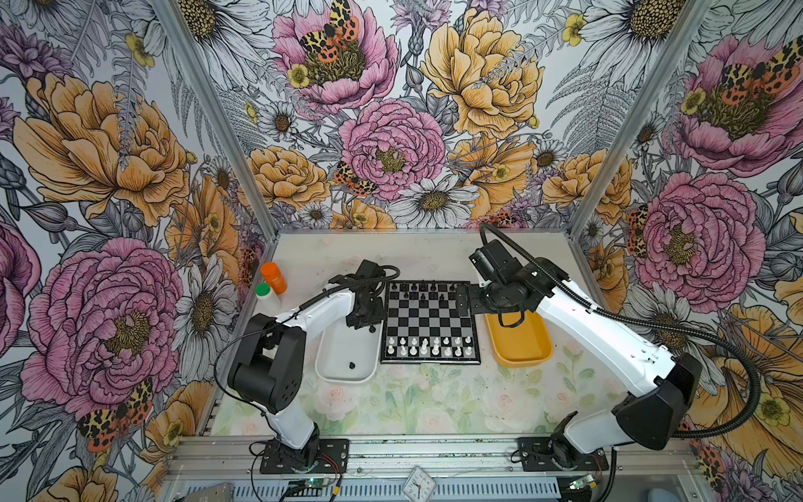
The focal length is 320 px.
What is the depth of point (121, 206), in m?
0.62
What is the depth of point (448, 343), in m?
0.92
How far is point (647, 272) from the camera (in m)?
0.91
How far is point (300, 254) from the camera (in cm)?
117.9
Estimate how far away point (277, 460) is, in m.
0.74
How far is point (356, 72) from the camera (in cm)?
86.1
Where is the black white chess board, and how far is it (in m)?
(423, 321), 0.972 m
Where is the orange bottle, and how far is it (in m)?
(272, 275), 1.002 m
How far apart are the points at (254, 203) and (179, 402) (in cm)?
66.3
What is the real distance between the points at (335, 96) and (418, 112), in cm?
24.0
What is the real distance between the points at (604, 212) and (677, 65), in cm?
44.4
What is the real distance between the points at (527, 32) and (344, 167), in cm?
63.8
